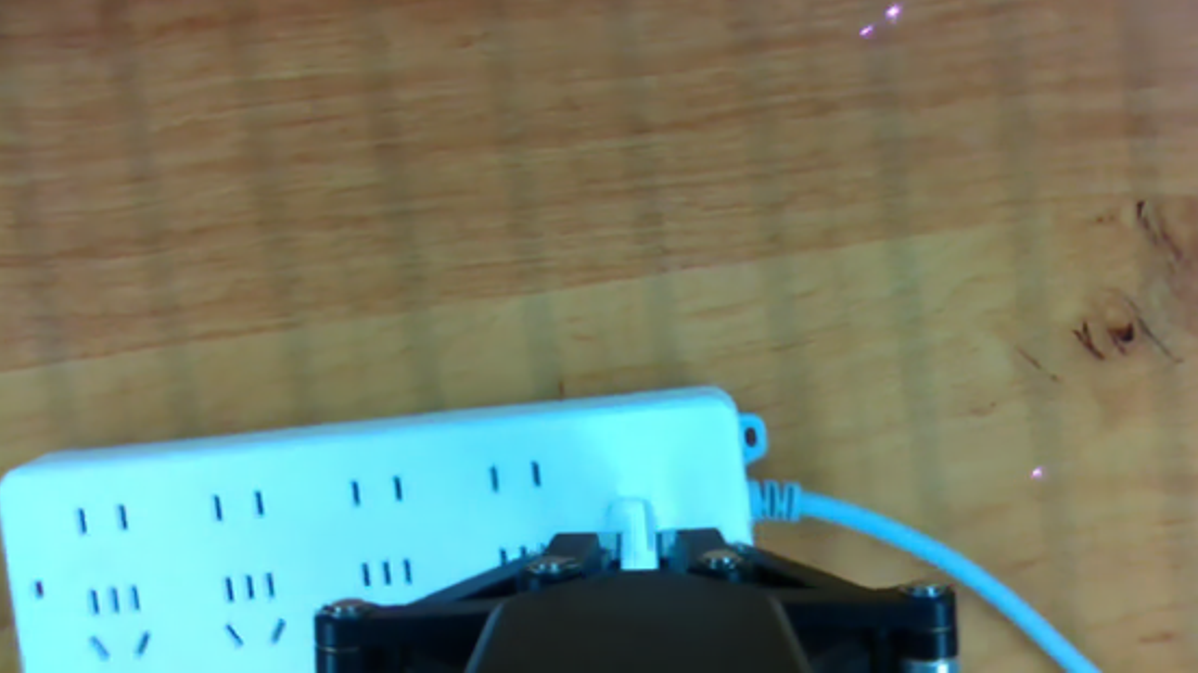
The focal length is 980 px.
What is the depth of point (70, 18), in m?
0.310
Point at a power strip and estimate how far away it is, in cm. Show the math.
Pixel: (187, 543)
Edges: (10, 580), (746, 504)
Size in pixels = sqrt((746 - 10)^2 + (580 - 504)^2) = 740 px
Real size ≈ 22.2 cm
Depth = focal length * real size / size in pixels = 980 * 22.2 / 740 = 29.4 cm
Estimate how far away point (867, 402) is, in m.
0.319
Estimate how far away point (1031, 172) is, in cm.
31.3
